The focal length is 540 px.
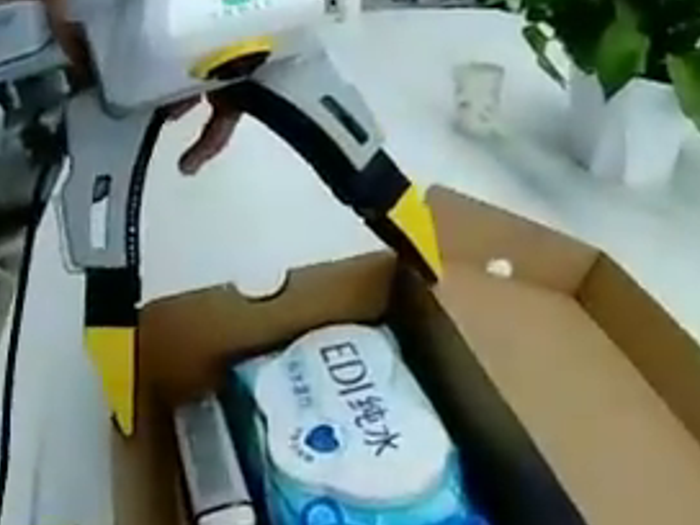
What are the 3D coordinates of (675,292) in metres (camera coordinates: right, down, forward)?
(0.268, 0.022, 0.392)

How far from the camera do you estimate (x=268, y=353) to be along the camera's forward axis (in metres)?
0.295

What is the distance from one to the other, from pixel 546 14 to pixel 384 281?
382 mm

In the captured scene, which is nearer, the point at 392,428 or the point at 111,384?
the point at 111,384

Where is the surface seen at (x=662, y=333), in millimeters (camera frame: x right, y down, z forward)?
(191, 42, 292)

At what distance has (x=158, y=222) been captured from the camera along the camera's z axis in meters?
0.507

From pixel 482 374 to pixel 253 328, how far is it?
0.127 metres

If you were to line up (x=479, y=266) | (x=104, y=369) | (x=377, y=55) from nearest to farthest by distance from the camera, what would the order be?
1. (x=104, y=369)
2. (x=479, y=266)
3. (x=377, y=55)

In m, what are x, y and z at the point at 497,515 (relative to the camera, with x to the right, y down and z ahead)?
(0.062, 0.107, 0.206)

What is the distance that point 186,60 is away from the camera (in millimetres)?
141

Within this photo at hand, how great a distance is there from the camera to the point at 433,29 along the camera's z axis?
127.5 cm

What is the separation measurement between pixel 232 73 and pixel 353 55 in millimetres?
951

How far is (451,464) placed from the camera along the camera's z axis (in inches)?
8.29

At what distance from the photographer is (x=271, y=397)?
24.3cm

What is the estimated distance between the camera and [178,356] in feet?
0.909

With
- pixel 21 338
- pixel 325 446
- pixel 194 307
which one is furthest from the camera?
pixel 21 338

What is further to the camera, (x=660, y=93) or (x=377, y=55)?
(x=377, y=55)

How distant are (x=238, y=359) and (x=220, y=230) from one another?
220 mm

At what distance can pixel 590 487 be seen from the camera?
172 millimetres

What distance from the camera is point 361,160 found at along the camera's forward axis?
22.9 centimetres

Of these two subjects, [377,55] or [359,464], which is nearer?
[359,464]

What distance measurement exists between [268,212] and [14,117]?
2.131m

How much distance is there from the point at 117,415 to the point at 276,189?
0.377 meters
